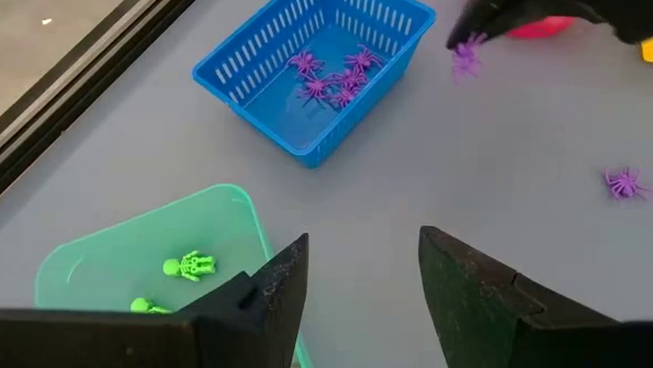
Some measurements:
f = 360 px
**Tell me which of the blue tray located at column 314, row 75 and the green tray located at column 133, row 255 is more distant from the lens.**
That would be the blue tray.

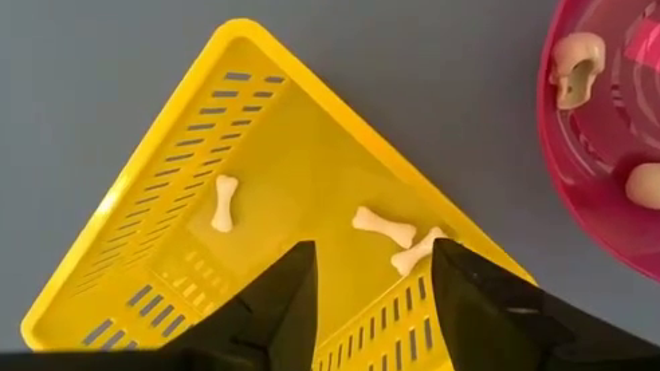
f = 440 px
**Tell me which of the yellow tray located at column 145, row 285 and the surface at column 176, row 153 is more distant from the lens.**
That would be the yellow tray located at column 145, row 285.

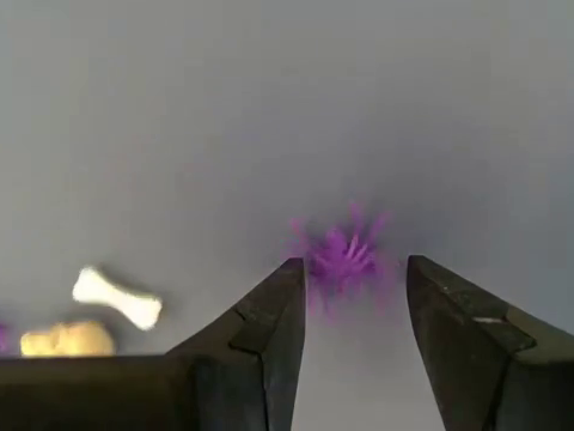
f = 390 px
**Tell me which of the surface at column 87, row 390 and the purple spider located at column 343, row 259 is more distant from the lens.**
That would be the purple spider located at column 343, row 259.

